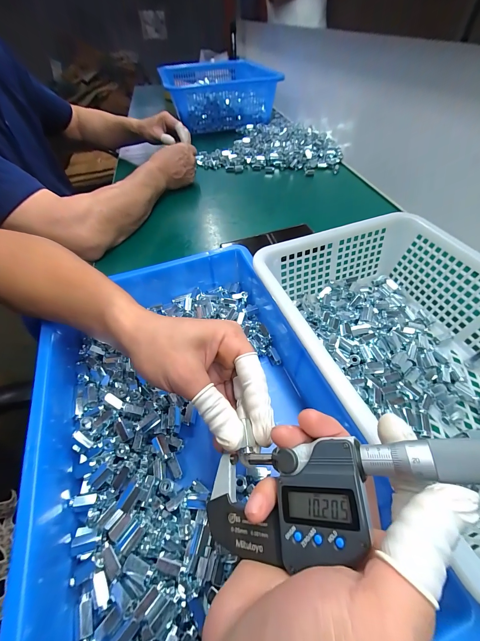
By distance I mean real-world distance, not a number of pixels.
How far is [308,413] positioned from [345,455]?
28mm

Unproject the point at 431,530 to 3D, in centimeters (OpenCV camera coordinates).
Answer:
(7.0, 7.6, 9.5)

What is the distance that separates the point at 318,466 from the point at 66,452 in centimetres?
21.4

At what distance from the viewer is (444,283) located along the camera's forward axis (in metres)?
0.313

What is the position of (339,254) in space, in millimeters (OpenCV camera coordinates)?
(130, -85, 339)

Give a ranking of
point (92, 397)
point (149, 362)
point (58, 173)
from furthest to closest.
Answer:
point (58, 173), point (92, 397), point (149, 362)

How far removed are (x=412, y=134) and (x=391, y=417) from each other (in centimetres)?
80.9

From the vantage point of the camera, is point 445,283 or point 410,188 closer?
point 445,283

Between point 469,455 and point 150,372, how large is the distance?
0.172 m

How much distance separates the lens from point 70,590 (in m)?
0.180

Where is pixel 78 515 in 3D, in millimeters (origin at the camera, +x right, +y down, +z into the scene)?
(-128, 154, 206)

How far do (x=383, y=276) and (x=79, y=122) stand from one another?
2.811 ft

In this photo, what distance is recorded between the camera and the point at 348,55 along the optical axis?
0.551m

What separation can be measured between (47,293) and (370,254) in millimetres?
379

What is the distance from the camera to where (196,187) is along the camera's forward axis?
0.605m

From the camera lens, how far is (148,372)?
17.6cm

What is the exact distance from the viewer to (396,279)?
14.43 inches

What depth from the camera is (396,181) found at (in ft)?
2.619

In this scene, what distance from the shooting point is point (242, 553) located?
14.1 cm

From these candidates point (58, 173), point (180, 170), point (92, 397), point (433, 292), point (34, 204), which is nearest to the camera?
point (92, 397)

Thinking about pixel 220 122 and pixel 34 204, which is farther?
pixel 220 122

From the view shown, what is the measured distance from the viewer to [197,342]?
0.182 metres

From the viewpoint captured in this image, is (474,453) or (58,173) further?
(58,173)
